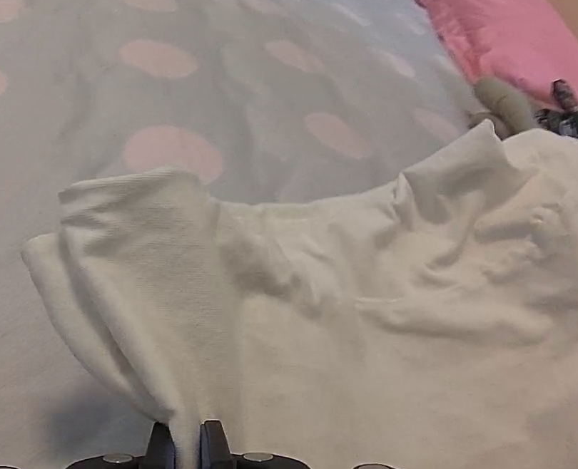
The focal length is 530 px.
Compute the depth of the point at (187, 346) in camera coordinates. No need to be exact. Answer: The point at (187, 346) sits about 15 cm away.
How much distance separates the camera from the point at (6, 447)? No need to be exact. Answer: The depth is 20 cm.
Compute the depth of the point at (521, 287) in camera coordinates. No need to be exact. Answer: Somewhere near 23 cm.
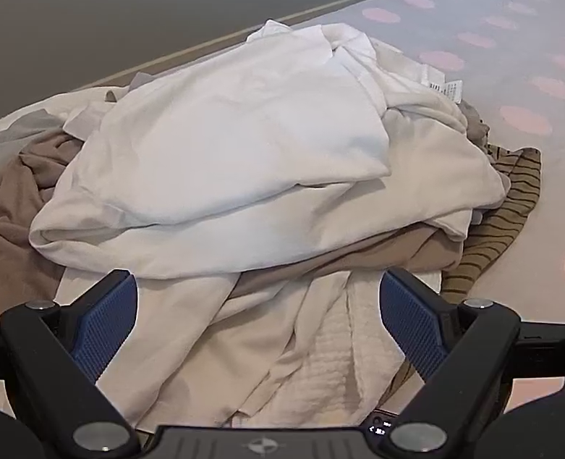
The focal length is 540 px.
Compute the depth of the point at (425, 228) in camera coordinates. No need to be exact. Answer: The point at (425, 228) sits about 36 cm away.
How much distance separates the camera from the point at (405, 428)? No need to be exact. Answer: The depth is 7 cm.
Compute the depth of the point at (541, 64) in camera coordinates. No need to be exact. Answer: Somewhere near 79 cm.
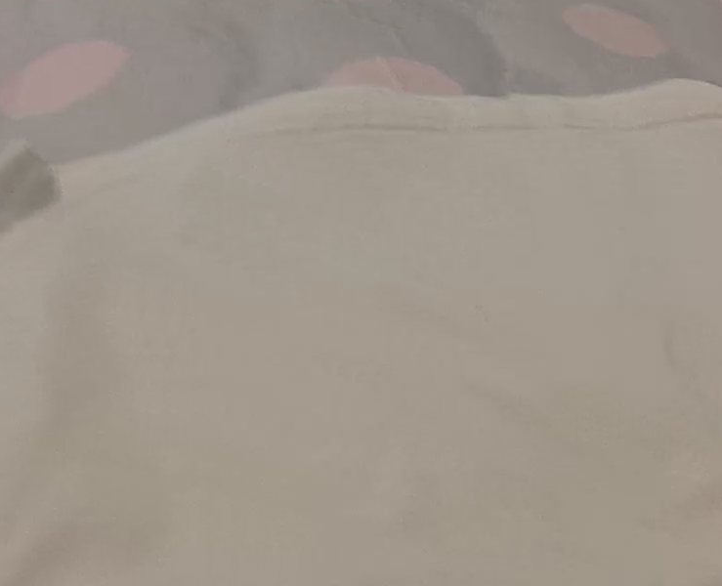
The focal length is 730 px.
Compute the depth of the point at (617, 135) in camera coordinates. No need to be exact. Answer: The point at (617, 135) sits about 35 cm away.
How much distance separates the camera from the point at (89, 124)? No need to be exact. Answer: The depth is 34 cm.
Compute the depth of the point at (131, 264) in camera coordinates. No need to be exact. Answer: Somewhere near 27 cm.
